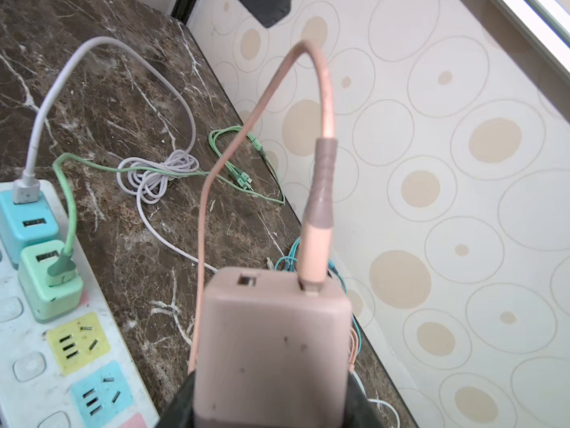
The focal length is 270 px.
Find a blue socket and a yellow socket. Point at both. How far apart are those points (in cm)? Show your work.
Blue socket: pixel (102, 391), depth ≈ 20.3 cm
Yellow socket: pixel (78, 343), depth ≈ 20.8 cm
Offset in the image plane ≈ 3.9 cm
Depth offset = 20.8 - 20.3 = 0.5 cm
Distance = sqrt(offset in the image plane^2 + depth offset^2) = sqrt(3.9^2 + 0.5^2) = 3.9 cm
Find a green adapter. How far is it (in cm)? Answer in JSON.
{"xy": [49, 284], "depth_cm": 17.4}
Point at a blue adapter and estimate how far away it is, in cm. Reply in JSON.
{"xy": [25, 226], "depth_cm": 18.6}
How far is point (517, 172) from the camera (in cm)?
37.9
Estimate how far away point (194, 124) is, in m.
0.472
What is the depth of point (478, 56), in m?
0.383
